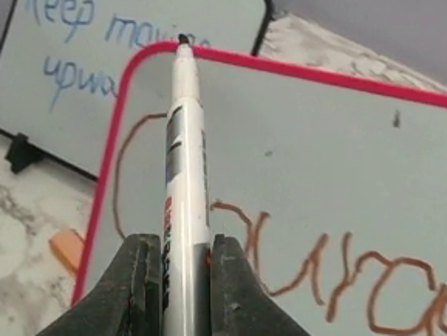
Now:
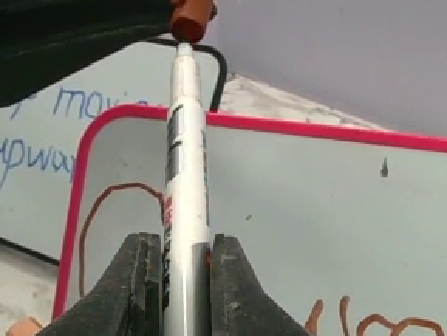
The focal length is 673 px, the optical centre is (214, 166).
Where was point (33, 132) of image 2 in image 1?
[85, 56]
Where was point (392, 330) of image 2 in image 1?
[387, 267]
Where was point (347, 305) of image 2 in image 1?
[349, 241]
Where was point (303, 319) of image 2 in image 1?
[309, 250]
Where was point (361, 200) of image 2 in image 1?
[372, 147]
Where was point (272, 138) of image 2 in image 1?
[297, 83]
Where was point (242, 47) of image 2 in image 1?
out of view
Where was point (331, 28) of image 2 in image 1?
out of view
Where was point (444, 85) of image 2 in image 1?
out of view
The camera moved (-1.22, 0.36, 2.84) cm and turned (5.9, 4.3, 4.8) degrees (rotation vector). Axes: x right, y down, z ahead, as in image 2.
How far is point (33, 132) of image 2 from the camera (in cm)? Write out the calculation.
In image 1: (85, 56)
Lens distortion: small
Without the rotation = (85, 56) rotated by (-5.9, -4.3, -4.8) degrees = (27, 138)
Shift in x = 27 - 33 = -6 px, too small to triangulate
Estimated depth ≈ 61.3 cm
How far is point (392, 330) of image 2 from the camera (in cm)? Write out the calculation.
In image 1: (387, 267)
Lens distortion: small
Without the rotation = (387, 267) rotated by (-5.9, -4.3, -4.8) degrees = (348, 324)
Shift in x = 348 - 392 = -44 px
Pixels from centre = 348 - 214 = 134 px
Depth = (focal length * move right - pixels from centre * move ahead) / shift = (673 * (-1.22) - 134 * 2.84) / (-44) = (-821.06 - 380.56) / (-44) = -1201.62 / (-44) = 27.3 cm
